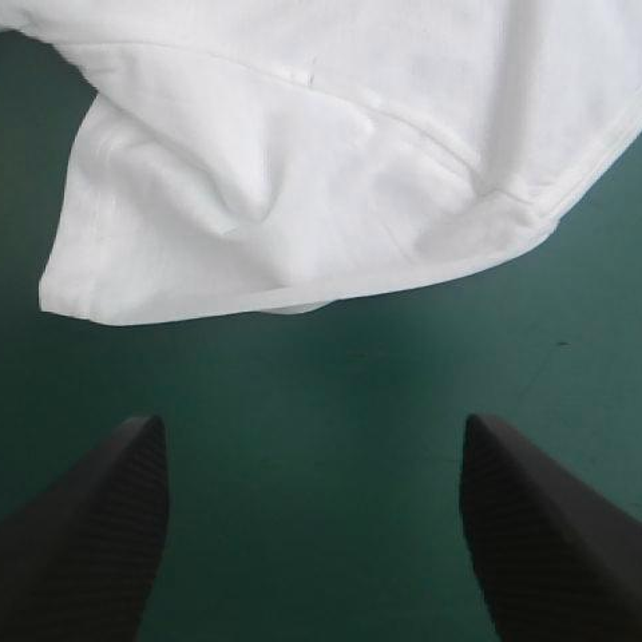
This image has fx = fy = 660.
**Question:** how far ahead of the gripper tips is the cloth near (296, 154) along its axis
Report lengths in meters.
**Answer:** 0.160

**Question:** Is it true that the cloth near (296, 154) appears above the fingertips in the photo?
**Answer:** yes

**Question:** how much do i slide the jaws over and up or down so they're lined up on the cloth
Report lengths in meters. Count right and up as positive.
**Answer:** [-0.004, +0.031]

